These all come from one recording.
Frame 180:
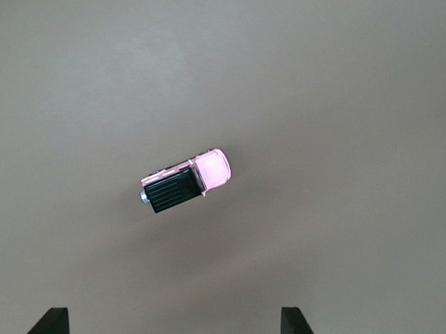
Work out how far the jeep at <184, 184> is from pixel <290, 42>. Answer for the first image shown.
Just about 25.1 cm.
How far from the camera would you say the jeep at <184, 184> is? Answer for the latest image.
I'd say 49.1 cm.
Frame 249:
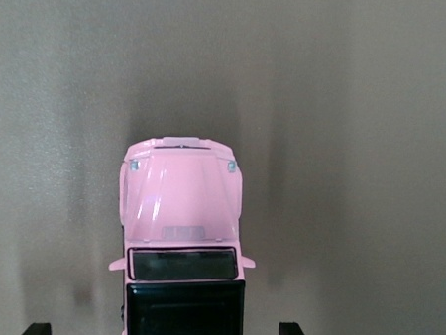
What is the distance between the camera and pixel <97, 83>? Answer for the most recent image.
It's 16.7 cm away.
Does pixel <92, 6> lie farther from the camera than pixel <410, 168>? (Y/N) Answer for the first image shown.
N
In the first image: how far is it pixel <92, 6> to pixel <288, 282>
Somewhere around 50.7 cm.
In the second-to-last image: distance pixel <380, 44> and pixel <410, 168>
Best guess: 19.5 cm.
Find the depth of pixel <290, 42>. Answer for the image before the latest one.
I'd estimate 52.0 cm.
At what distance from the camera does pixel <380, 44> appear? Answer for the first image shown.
Maybe 53.7 cm.
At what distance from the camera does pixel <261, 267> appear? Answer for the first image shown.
Somewhere near 57.8 cm.
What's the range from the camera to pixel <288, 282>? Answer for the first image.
58.9 cm from the camera.
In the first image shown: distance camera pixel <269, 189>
The camera is 55.7 cm from pixel <269, 189>.
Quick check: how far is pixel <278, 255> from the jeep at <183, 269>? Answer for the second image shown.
~6.7 cm
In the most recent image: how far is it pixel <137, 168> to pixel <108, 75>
approx 4.8 cm
